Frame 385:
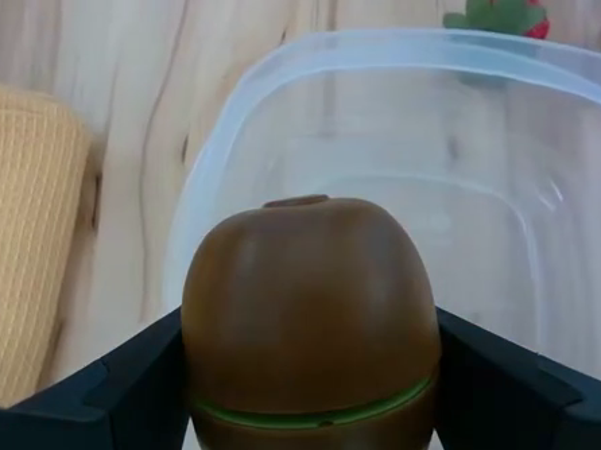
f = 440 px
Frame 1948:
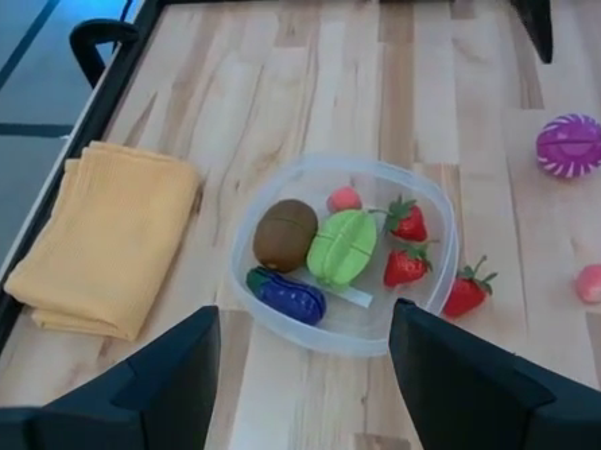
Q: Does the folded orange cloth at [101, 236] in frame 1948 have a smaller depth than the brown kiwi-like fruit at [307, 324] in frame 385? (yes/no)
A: no
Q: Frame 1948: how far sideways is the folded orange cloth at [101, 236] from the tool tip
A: 6 inches left
